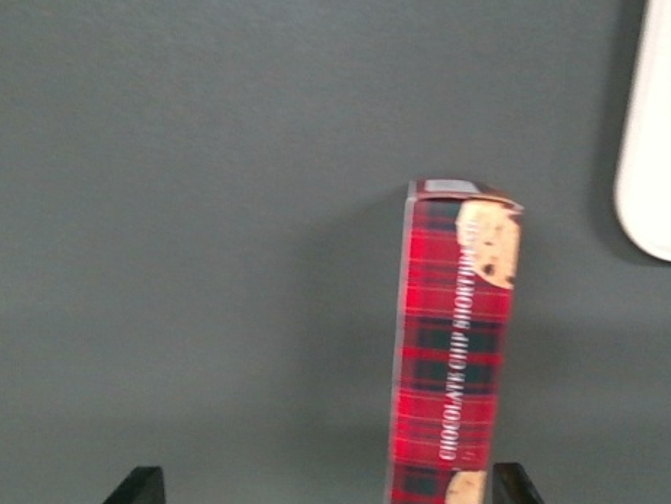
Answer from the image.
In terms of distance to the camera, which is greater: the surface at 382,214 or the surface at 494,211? the surface at 382,214
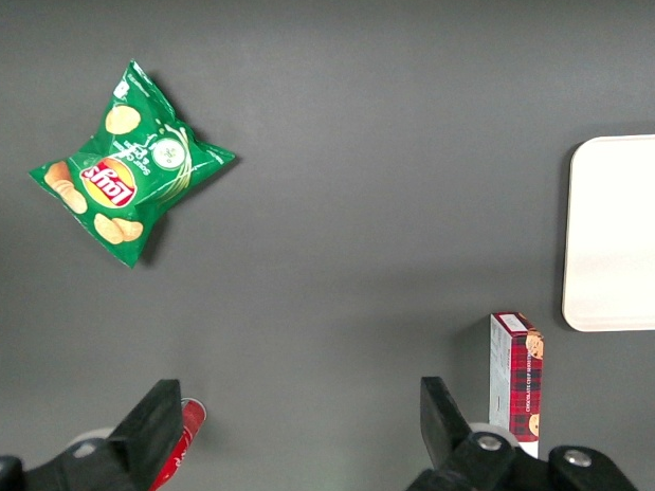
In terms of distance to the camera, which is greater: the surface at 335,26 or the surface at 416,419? the surface at 416,419
